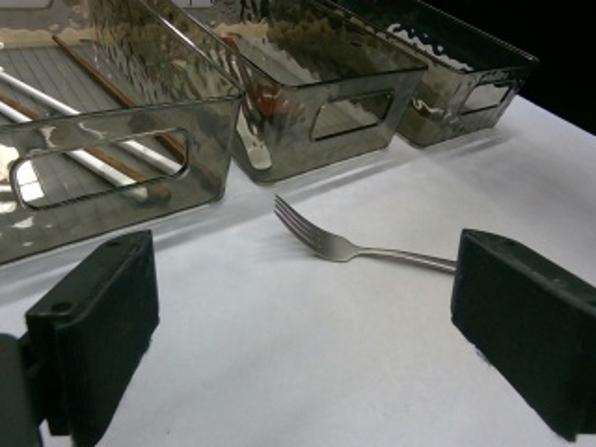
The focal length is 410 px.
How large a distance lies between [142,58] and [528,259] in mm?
310

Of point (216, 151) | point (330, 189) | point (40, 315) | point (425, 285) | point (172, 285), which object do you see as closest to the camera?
point (40, 315)

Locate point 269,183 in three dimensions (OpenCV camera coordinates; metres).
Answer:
(-0.021, -0.029, 0.292)

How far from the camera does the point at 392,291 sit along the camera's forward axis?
0.809 ft

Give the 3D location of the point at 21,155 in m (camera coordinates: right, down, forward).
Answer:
(-0.115, -0.028, 0.161)

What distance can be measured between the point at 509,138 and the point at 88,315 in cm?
48.7

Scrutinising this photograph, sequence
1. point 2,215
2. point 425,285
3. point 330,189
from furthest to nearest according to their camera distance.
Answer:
point 330,189 > point 425,285 > point 2,215

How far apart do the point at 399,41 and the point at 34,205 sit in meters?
0.319

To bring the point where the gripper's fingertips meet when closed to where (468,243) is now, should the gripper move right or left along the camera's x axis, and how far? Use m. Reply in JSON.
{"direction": "right", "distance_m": 0.036}

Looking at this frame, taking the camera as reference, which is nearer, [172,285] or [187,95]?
[172,285]

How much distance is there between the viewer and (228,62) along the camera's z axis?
262mm

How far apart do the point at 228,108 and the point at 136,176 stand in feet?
0.267

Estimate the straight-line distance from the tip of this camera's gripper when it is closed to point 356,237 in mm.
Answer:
165

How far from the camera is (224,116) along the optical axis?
0.217 meters

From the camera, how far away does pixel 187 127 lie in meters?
0.205

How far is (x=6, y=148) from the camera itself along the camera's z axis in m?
0.155

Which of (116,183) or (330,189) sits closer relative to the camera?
(116,183)

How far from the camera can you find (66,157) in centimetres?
25.3

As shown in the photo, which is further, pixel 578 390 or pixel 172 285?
pixel 172 285

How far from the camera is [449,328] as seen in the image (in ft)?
0.777

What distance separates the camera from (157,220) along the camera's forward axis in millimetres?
239

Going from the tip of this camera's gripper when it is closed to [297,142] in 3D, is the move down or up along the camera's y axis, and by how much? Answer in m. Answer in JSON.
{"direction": "up", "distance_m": 0.063}

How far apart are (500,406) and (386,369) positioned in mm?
60

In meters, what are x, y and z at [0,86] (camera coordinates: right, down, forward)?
(-0.227, -0.105, 0.292)

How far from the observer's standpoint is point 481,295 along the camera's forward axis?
9.0 cm

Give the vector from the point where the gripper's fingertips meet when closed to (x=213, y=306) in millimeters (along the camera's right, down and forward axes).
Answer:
(-47, 35, 92)

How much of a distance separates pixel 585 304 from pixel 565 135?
20.76 inches
